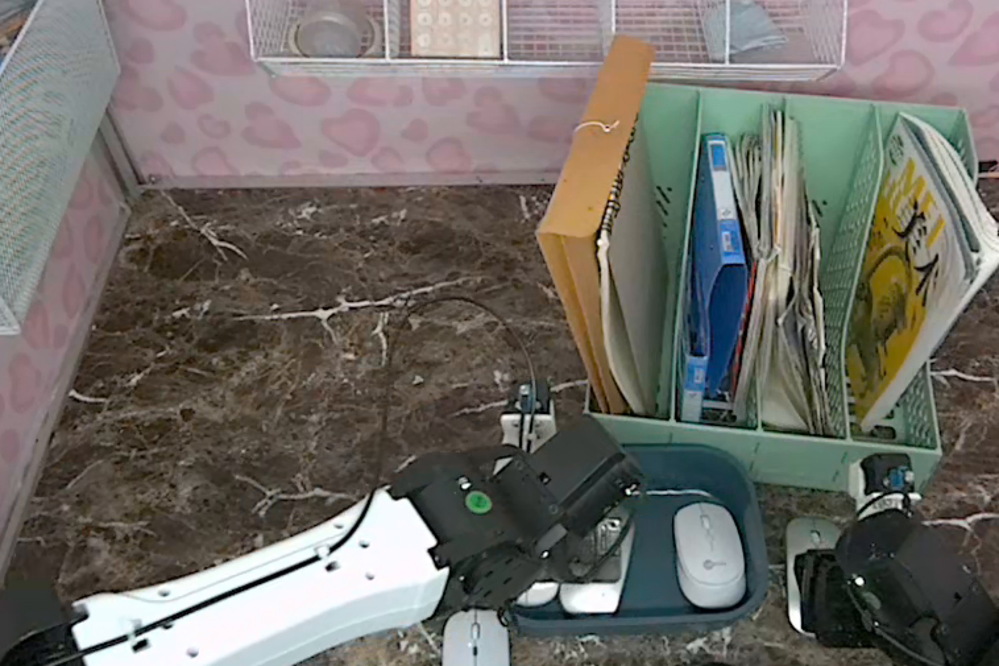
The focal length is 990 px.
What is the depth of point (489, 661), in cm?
83.7
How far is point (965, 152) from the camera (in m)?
0.887
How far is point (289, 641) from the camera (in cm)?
47.9
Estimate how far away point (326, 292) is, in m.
1.129
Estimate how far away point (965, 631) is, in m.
0.632
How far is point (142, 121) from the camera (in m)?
1.196
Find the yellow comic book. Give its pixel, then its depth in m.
(935, 240), 0.855 m
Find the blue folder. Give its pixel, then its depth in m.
(718, 282), 0.869 m
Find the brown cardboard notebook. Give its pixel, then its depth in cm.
(570, 245), 74.3 cm
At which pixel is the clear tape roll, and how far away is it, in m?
(320, 34), 0.986 m
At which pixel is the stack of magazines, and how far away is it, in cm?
(792, 376), 86.6 cm
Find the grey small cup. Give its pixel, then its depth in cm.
(751, 29), 102.2 cm
